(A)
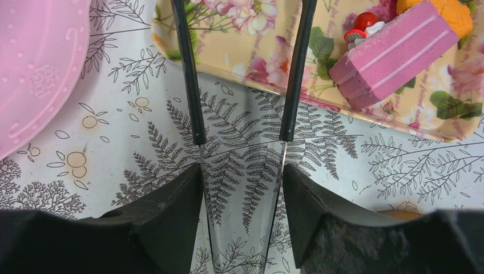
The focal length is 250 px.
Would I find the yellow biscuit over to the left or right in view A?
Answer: right
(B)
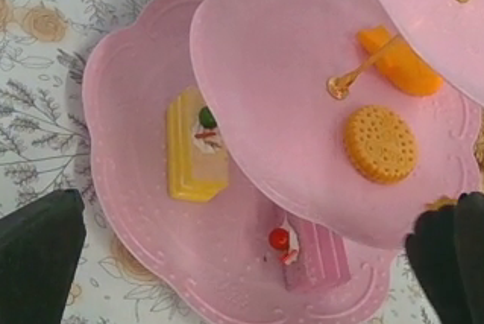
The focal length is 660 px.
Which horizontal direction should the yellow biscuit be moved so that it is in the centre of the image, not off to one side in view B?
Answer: left
